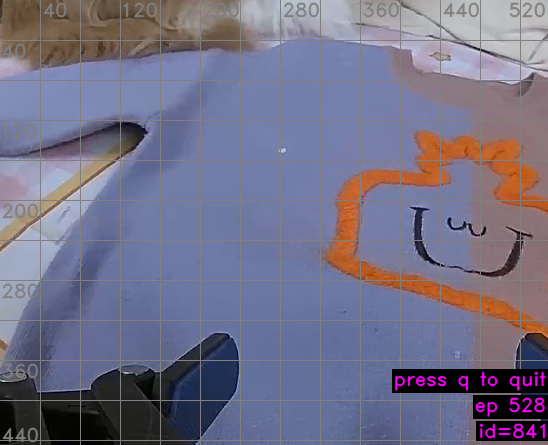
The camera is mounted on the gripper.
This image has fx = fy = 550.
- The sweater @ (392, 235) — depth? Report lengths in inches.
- The camera is 11.4 inches from the sweater @ (392, 235).
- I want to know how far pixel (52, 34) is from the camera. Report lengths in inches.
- 18.3 inches from the camera.
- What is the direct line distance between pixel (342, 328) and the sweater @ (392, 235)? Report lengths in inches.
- They're about 3.1 inches apart.
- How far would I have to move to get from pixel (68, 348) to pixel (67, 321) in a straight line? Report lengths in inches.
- It comes to 0.6 inches.
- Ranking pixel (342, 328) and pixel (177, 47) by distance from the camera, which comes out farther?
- The farther one is pixel (177, 47).
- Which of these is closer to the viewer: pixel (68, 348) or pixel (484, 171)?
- Pixel (68, 348), it seems.
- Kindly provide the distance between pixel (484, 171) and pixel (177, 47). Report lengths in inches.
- Close to 10.6 inches.
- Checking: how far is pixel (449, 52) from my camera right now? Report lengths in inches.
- Somewhere near 19.5 inches.
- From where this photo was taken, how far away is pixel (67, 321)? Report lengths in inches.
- The camera is 9.6 inches from pixel (67, 321).
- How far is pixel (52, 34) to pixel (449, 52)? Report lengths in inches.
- roughly 14.8 inches
